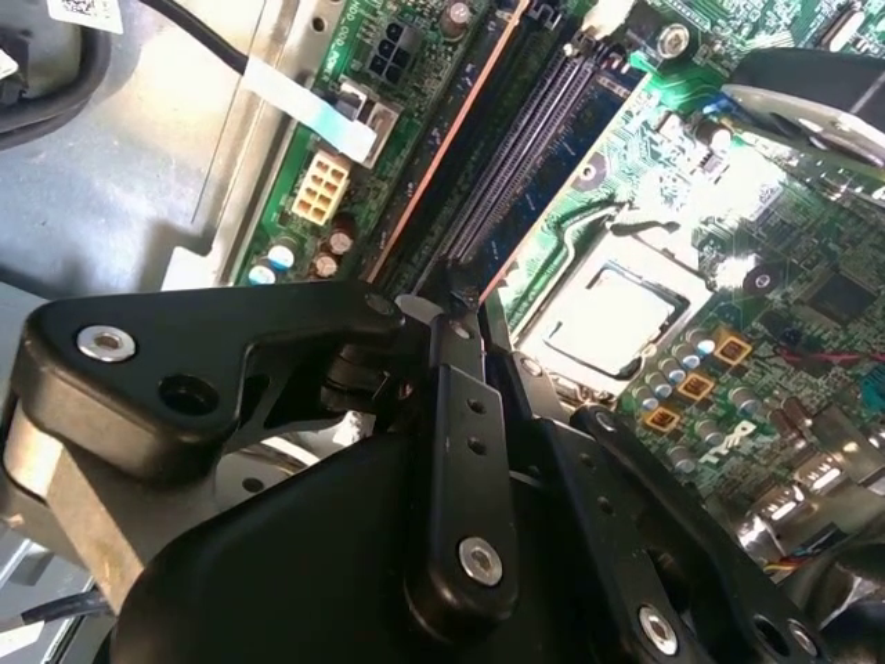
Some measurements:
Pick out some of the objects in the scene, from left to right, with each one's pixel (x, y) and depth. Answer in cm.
- black cable: [29, 119], 15.6 cm
- cylindrical capacitor: [262, 273], 17.0 cm
- cylindrical capacitor: [281, 255], 16.7 cm
- cylindrical capacitor: [325, 266], 16.4 cm
- cylindrical capacitor: [343, 233], 16.0 cm
- cylindrical capacitor: [643, 396], 20.4 cm
- cylindrical capacitor: [656, 382], 20.0 cm
- cylindrical capacitor: [669, 368], 19.7 cm
- cylindrical capacitor: [681, 458], 22.6 cm
- cylindrical capacitor: [683, 353], 19.3 cm
- cylindrical capacitor: [701, 340], 19.0 cm
- cylindrical capacitor: [707, 430], 21.9 cm
- cylindrical capacitor: [711, 133], 15.3 cm
- cylindrical capacitor: [746, 400], 20.9 cm
- cylindrical capacitor: [779, 419], 21.8 cm
- cylindrical capacitor: [794, 408], 21.5 cm
- black square chip: [838, 298], 18.8 cm

